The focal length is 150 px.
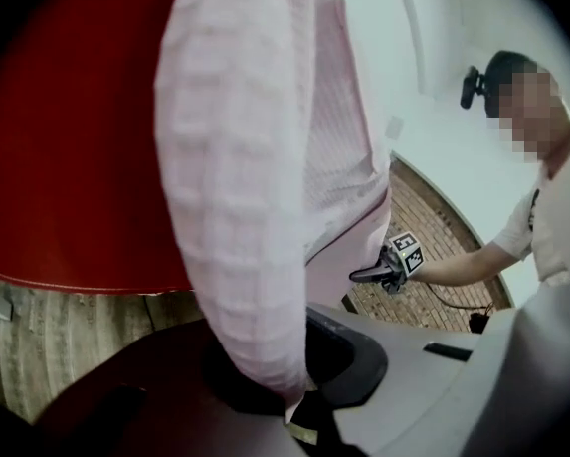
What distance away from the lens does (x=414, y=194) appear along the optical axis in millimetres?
1205

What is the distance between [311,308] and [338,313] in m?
0.02

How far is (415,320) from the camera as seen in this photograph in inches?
40.46

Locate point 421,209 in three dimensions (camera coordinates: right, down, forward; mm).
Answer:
(1313, -185, 1152)

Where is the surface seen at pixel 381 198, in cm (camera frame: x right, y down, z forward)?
(15.6, -4.9, 21.7)

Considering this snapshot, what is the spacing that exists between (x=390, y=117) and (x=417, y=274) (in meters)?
1.56

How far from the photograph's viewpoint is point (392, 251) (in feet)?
1.11

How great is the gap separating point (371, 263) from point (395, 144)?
1.54 m

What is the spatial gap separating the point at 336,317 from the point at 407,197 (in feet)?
5.60

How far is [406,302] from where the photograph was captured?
1.12 meters

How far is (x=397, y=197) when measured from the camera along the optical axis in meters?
1.31

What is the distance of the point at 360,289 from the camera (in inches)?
55.70

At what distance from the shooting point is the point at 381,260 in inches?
13.95

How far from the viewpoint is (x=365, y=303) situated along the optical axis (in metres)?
1.35

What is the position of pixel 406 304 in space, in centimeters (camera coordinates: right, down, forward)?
(115.9, 72.5, 111.5)

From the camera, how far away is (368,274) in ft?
1.10
